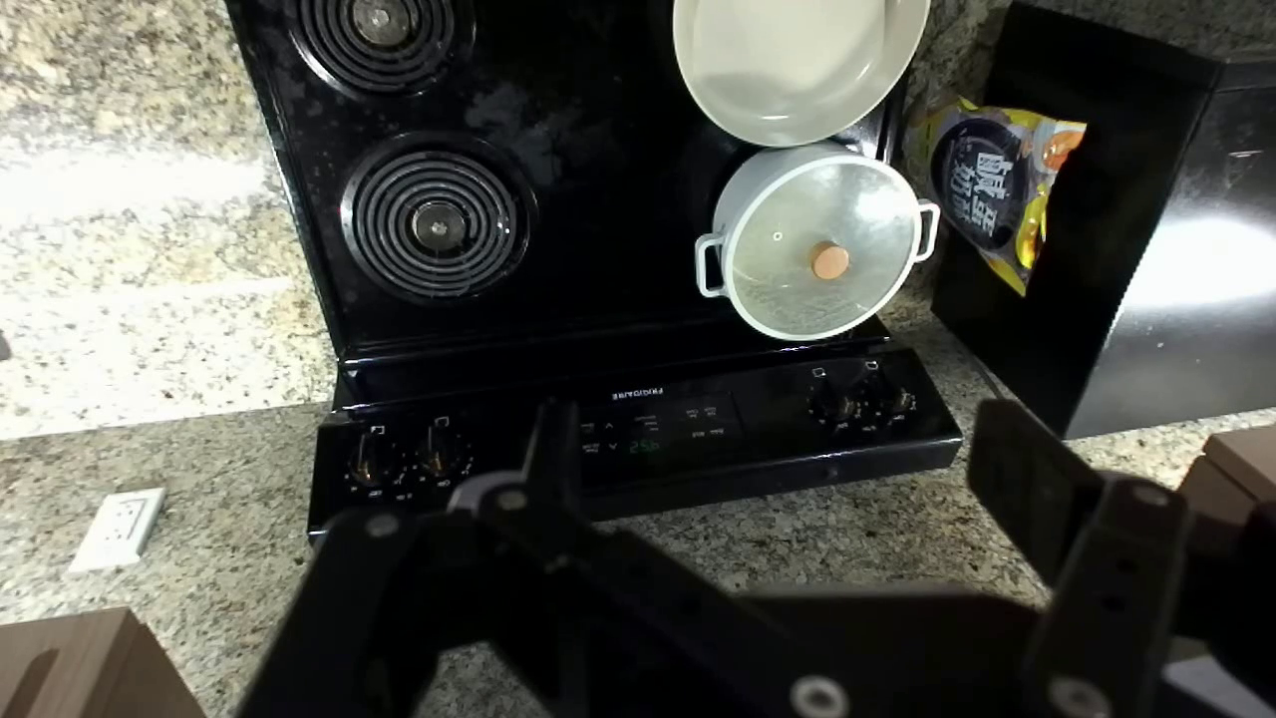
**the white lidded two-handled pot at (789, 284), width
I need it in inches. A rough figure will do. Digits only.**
10

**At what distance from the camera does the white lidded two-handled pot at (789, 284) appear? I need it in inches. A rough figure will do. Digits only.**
35

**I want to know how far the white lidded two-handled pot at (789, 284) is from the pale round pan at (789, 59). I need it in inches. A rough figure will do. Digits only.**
10

